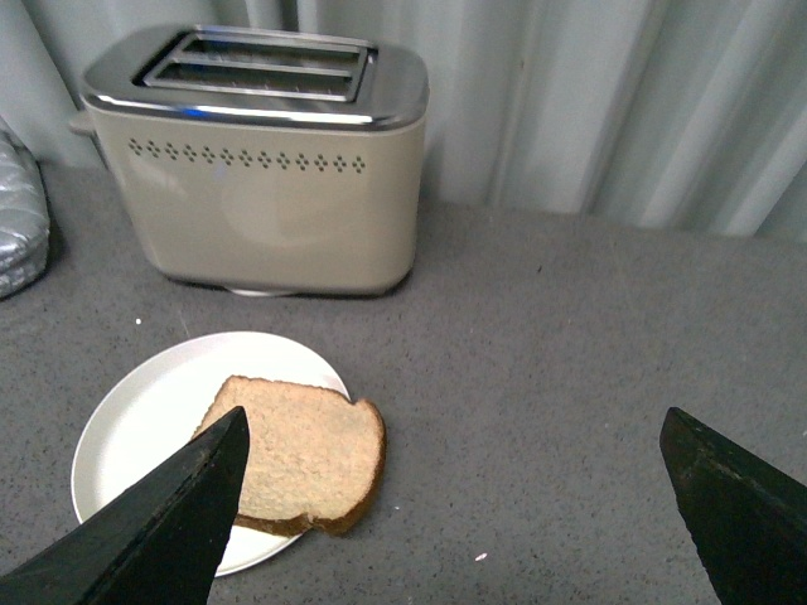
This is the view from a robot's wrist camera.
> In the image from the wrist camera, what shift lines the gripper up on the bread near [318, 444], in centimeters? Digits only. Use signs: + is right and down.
-6.6, 17.5
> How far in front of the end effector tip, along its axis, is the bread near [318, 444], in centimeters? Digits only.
16.7
